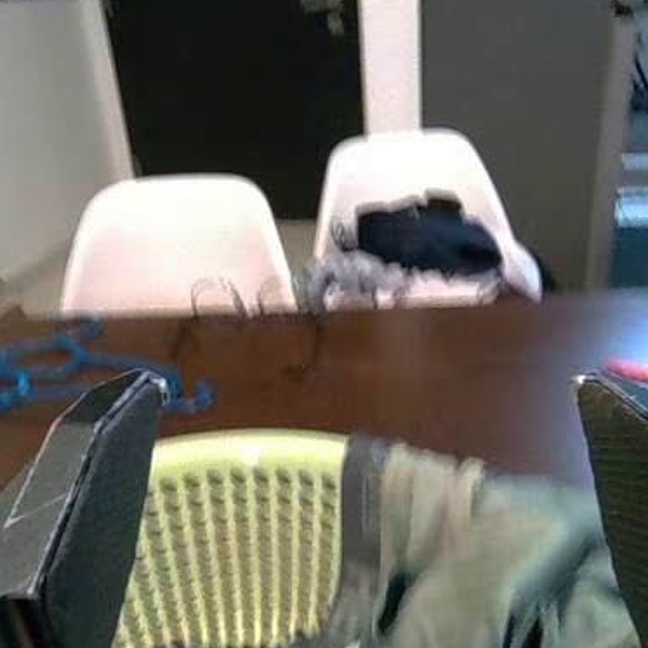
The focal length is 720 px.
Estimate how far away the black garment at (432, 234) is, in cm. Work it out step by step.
Real size ~ 20.3 cm
Edge pixels: (357, 234), (489, 234)
Apparent size = 489 - 357 = 132 px
Distance = focal length * real size / apparent size = 720 * 20.3 / 132 = 110.7 cm
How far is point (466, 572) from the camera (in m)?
0.249
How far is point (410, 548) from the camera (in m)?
0.280
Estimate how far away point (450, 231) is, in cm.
106.9
